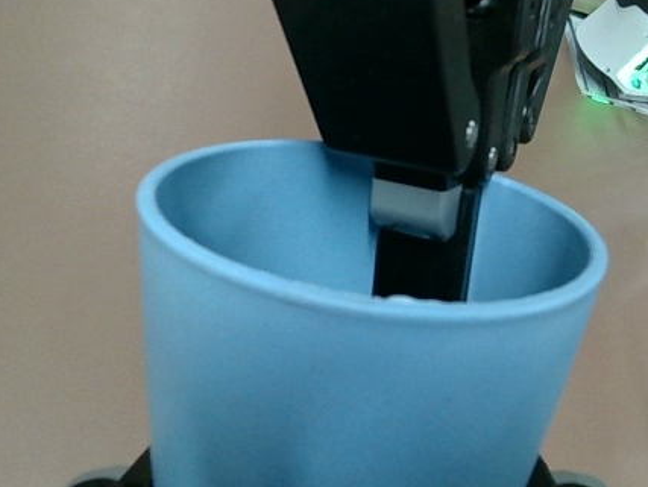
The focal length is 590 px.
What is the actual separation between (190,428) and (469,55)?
85mm

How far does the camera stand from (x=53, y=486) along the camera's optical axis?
0.438 meters

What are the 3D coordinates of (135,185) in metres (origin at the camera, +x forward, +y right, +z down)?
(0.563, -0.173, -0.055)

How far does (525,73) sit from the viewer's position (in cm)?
12.5

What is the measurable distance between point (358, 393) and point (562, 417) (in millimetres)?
545

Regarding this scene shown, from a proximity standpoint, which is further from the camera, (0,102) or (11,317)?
(0,102)

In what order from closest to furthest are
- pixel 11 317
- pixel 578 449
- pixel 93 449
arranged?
pixel 93 449
pixel 11 317
pixel 578 449

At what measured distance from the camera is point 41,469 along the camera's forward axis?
44.1 cm

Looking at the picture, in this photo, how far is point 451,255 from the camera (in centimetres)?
13.4

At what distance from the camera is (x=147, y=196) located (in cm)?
9.9

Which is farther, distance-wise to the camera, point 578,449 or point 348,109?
point 578,449

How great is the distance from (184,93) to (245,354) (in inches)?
23.07

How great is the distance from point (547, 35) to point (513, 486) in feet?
0.314

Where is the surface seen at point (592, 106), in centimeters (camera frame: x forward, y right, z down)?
(80.6, 38.9, -19.8)

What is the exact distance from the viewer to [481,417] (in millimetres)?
88

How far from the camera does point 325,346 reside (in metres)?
0.081

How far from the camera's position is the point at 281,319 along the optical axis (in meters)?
0.080
